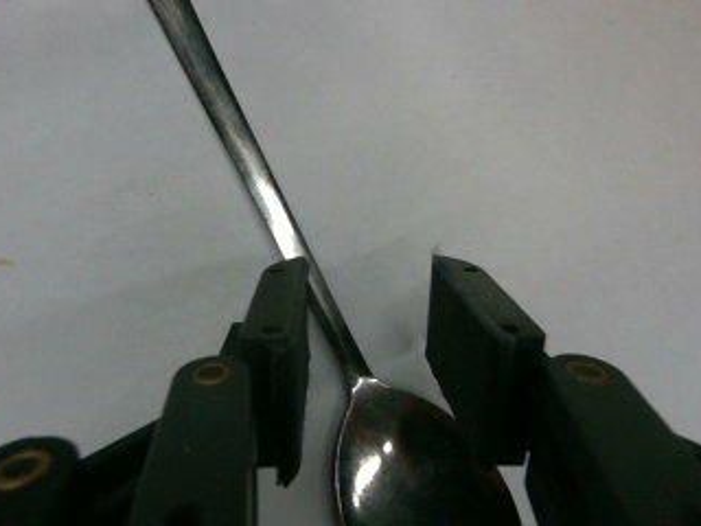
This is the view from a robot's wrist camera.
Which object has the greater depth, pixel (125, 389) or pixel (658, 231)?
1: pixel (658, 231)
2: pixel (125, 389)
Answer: 1
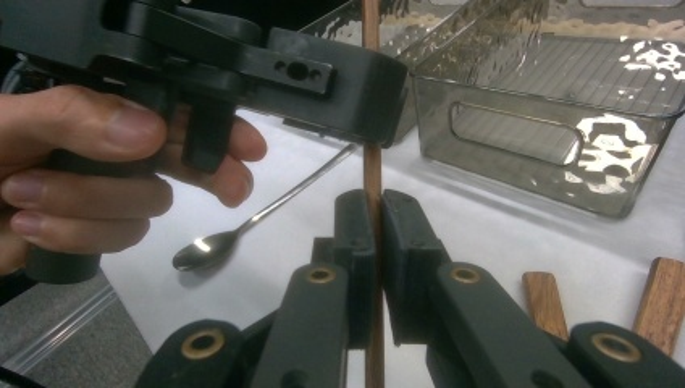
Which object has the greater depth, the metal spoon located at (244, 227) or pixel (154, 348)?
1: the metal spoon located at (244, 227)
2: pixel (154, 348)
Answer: 1
